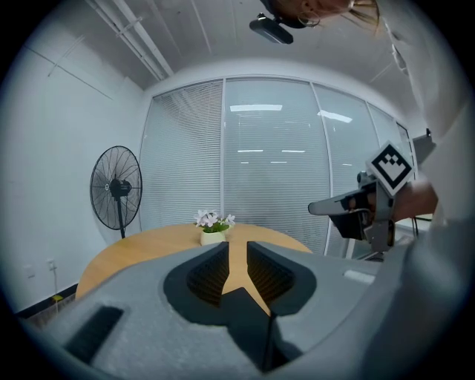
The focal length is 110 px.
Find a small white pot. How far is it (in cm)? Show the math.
Position in the image: (213, 237)
Edges: (200, 238), (225, 238)
Span in the image = 225 - 200 = 25 px
Actual span ~ 12.1 cm
Depth = focal length * actual span / span in the image = 110 * 12.1 / 25 = 53.2 cm
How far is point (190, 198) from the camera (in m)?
1.075
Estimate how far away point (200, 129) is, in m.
1.085
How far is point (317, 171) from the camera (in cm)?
98.6
